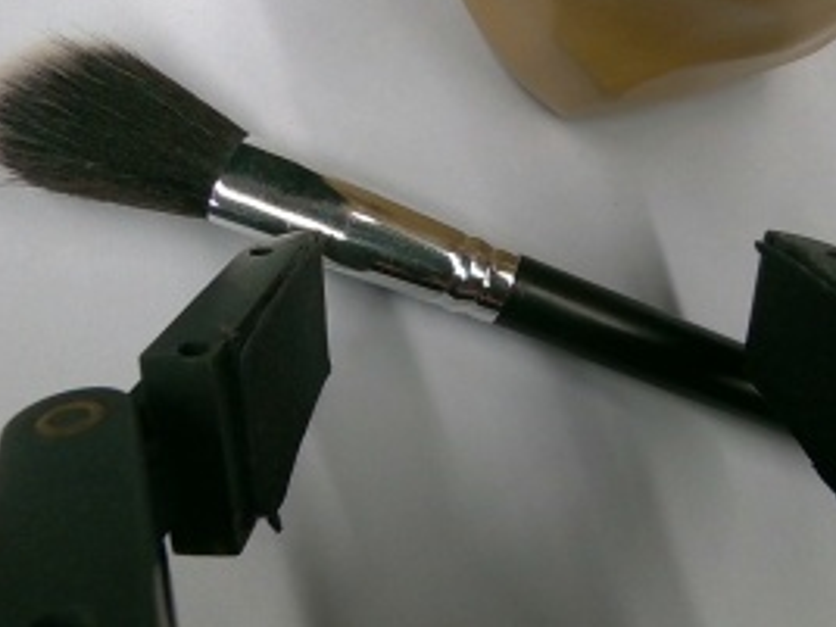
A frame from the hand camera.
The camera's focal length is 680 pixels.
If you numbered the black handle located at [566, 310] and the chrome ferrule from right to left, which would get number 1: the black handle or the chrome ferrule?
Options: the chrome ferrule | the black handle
the black handle
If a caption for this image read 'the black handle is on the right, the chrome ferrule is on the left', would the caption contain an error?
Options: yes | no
no
